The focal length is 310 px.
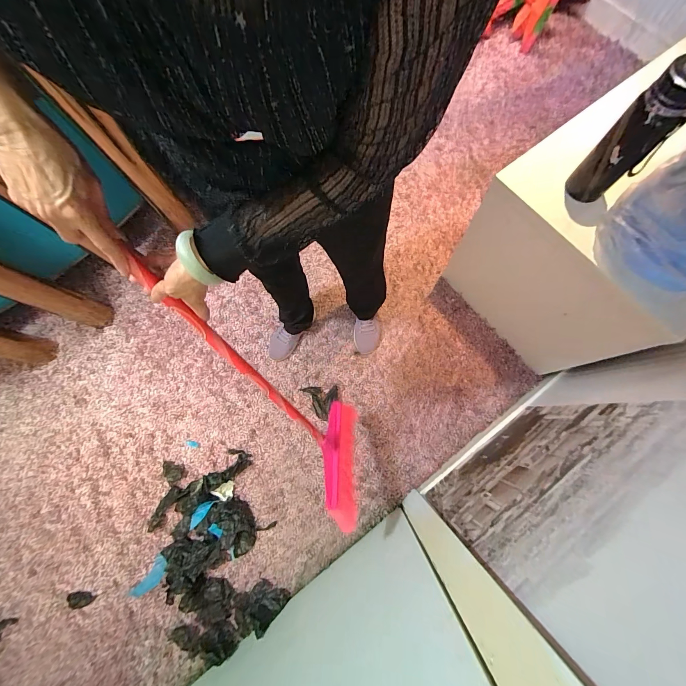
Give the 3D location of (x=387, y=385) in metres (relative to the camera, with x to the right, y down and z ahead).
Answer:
(0.158, 0.151, 1.086)

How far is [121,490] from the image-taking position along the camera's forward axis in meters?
1.031

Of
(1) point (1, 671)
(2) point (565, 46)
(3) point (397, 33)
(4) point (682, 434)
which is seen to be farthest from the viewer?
(2) point (565, 46)

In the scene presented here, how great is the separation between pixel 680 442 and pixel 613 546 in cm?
18.7

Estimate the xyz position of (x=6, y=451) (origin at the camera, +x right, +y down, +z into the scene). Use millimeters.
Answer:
(-1182, 382, 1074)

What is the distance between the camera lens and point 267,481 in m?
1.025

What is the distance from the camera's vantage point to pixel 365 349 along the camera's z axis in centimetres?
111.9

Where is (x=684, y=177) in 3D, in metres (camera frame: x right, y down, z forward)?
(0.562, -0.272, 0.502)

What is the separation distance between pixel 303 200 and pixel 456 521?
2.312ft

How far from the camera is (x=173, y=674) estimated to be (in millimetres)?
894

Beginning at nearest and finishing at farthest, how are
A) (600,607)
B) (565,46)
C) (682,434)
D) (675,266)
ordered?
(600,607), (682,434), (675,266), (565,46)

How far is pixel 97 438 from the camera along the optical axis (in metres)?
1.074

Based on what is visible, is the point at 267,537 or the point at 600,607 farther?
the point at 267,537

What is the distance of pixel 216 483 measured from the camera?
0.992 metres

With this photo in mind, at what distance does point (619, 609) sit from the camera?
1.112 ft

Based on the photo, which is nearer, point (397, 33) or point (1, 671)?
point (397, 33)

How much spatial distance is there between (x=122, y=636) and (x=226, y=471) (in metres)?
0.550

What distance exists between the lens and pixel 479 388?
3.478 feet

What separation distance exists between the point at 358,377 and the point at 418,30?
971mm

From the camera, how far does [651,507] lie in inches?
15.10

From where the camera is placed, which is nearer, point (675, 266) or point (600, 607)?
point (600, 607)

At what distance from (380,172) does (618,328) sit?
2.404 ft

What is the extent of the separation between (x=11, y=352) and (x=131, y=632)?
42.09 inches
